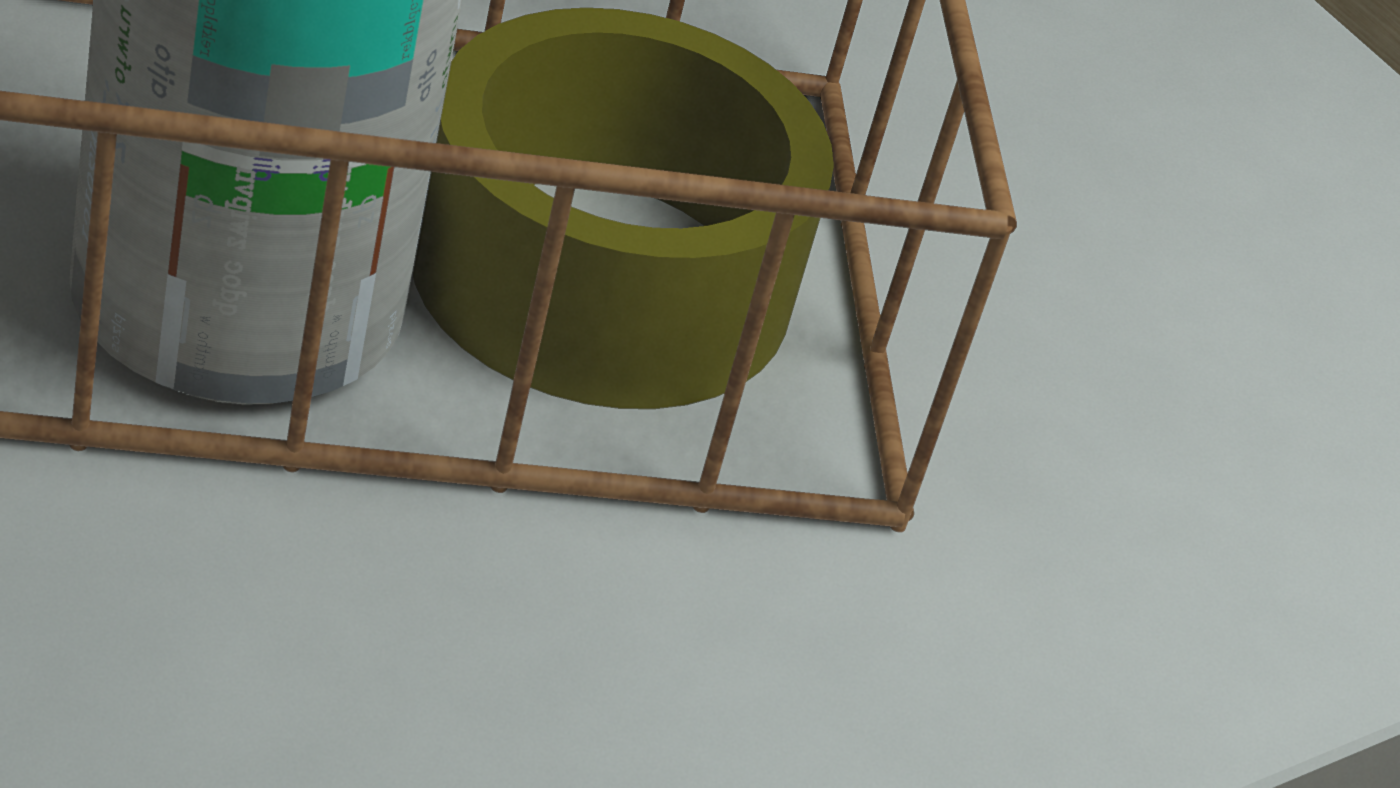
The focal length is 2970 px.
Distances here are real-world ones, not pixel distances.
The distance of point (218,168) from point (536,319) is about 7.6 cm.
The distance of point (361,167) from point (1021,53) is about 28.0 cm.
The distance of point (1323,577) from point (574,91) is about 22.2 cm.
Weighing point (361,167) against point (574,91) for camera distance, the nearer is point (361,167).
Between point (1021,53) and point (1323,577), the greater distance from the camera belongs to point (1021,53).
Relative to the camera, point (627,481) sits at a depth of 68.4 cm.
